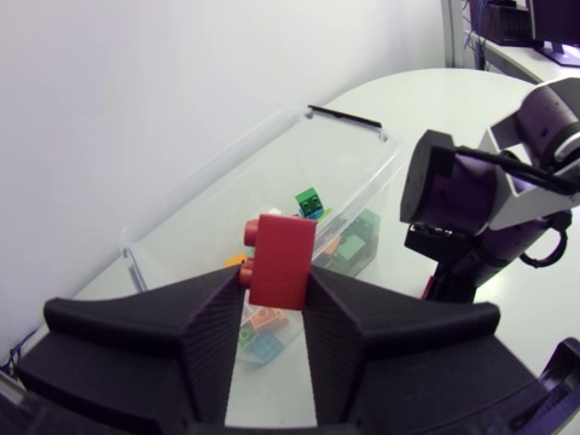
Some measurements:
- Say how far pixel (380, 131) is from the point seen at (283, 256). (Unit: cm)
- approximately 22.3 cm
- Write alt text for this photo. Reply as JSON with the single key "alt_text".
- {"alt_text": "A black robot gripper holds a red toy brick above a clear plastic bin of colorful bricks on a white table."}
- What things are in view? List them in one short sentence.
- In view are a black gripper, a red toy brick, a clear plastic bin with colorful bricks, part of another robot arm, and a white table.
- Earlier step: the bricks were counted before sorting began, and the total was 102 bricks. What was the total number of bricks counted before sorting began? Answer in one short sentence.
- The total was 102 bricks.
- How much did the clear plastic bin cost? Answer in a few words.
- Can't tell from the photo.
